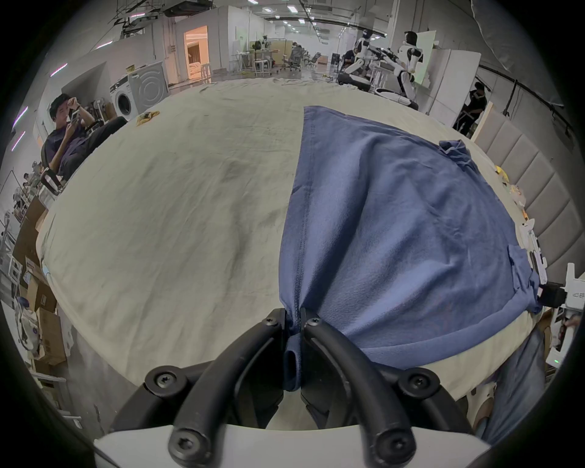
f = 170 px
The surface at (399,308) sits 11.4 centimeters from the camera.
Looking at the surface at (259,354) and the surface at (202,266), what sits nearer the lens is the surface at (259,354).
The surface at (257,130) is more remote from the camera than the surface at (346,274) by 13.5 centimeters.
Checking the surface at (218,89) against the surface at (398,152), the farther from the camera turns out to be the surface at (218,89).
